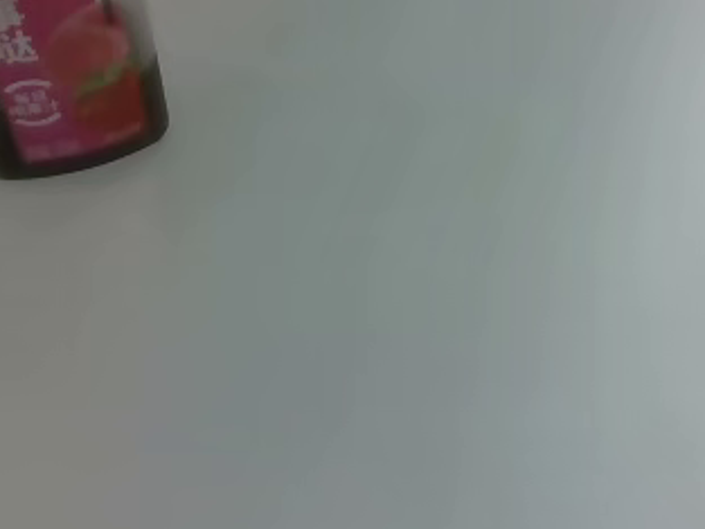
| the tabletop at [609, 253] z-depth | 41.6 centimetres. |
